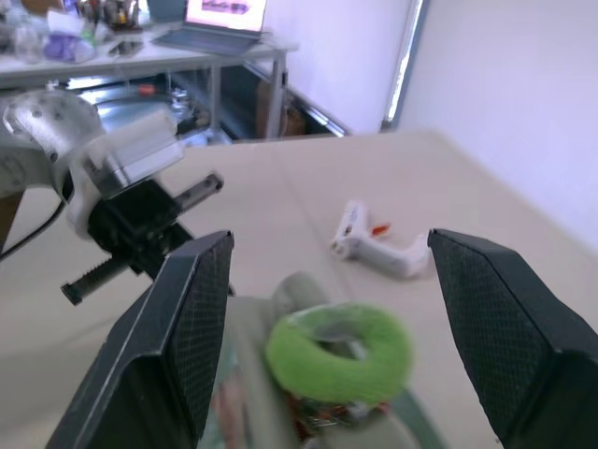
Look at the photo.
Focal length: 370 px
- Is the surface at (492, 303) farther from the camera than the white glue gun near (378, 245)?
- No
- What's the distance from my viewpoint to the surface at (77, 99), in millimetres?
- 260 mm
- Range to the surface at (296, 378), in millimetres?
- 197 mm
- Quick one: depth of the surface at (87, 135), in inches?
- 9.5 in
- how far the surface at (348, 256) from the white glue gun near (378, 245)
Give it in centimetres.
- 4.2 cm
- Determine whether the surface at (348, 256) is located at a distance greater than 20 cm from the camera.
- Yes
